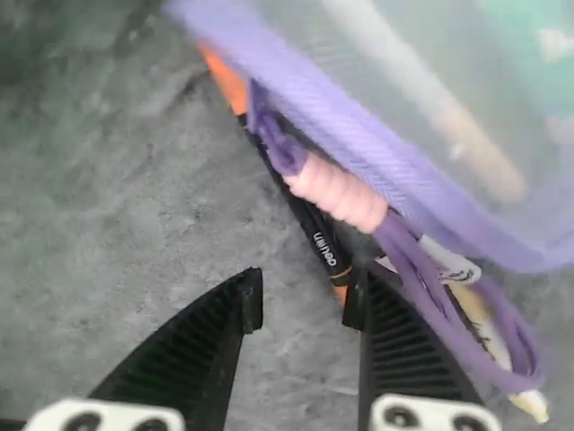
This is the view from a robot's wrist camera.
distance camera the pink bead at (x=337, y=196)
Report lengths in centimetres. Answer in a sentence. Looking through the camera, the pink bead at (x=337, y=196) is about 14.7 centimetres away.
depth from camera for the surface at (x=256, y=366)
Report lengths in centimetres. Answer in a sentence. From where the picture was taken, the surface at (x=256, y=366) is about 19.3 centimetres away.
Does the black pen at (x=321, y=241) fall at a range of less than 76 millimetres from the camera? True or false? false
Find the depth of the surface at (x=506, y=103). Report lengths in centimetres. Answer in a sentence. Relative to the camera, the surface at (x=506, y=103) sits at a depth of 15.8 centimetres.
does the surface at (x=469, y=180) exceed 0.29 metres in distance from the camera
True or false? false
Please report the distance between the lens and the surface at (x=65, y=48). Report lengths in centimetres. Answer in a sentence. Relative to the camera, the surface at (x=65, y=48) sits at a depth of 14.1 centimetres.
